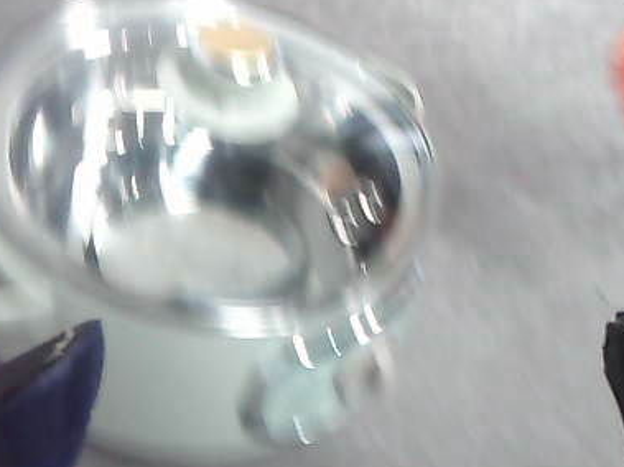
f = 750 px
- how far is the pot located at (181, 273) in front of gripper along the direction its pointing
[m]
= 0.322
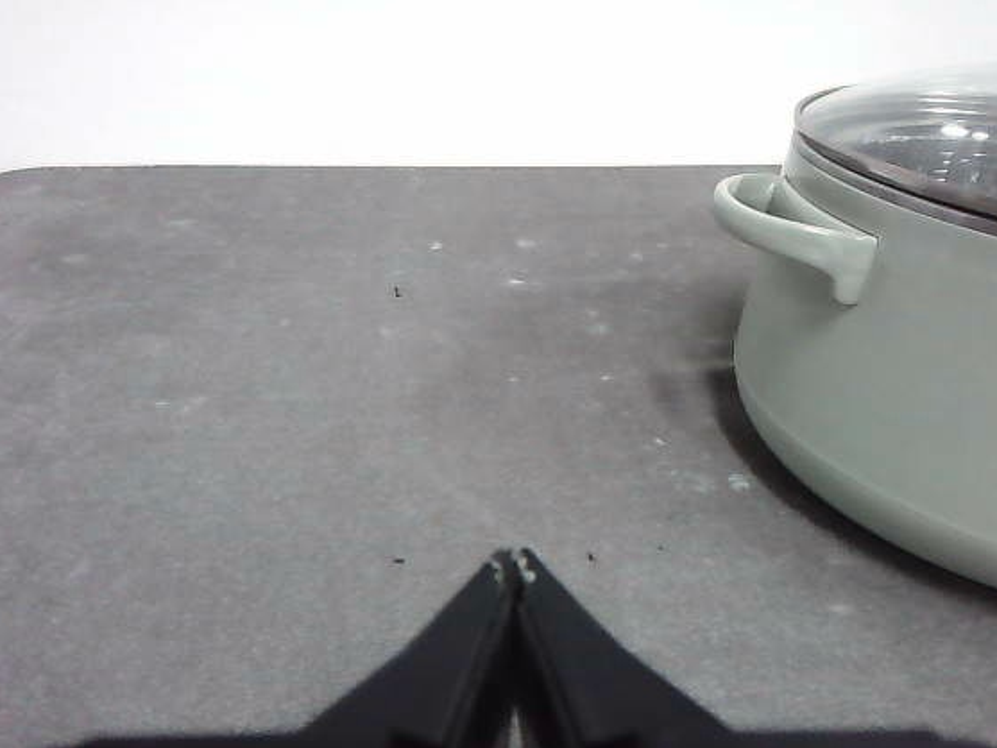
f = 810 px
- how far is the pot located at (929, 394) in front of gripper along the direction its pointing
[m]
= 0.138
